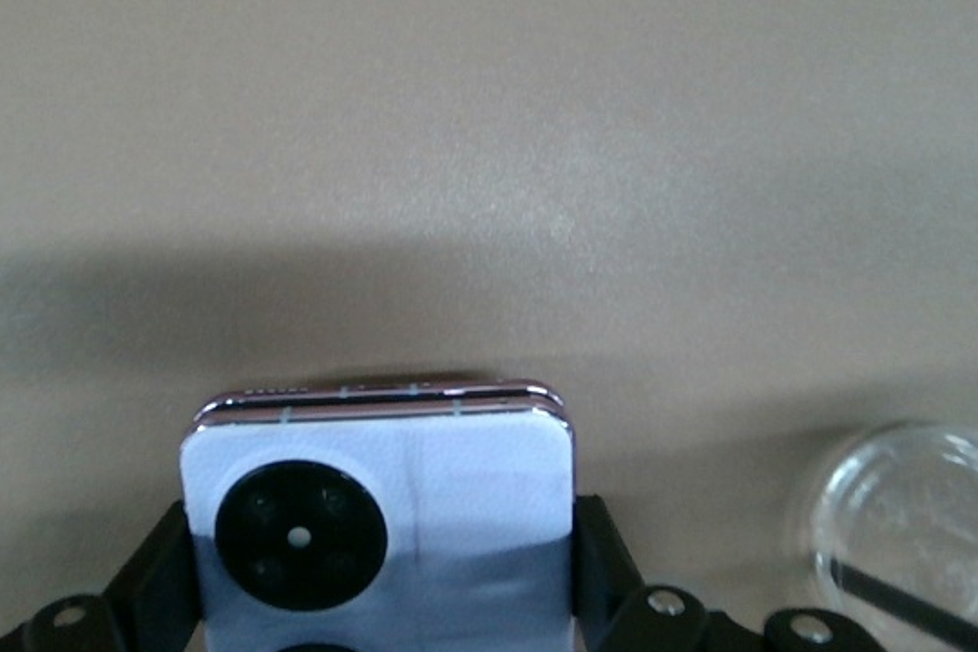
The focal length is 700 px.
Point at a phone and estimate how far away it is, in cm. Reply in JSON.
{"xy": [381, 524], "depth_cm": 13.1}
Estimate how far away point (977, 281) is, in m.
0.176
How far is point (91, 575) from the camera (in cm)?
16.1
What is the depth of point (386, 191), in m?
0.165
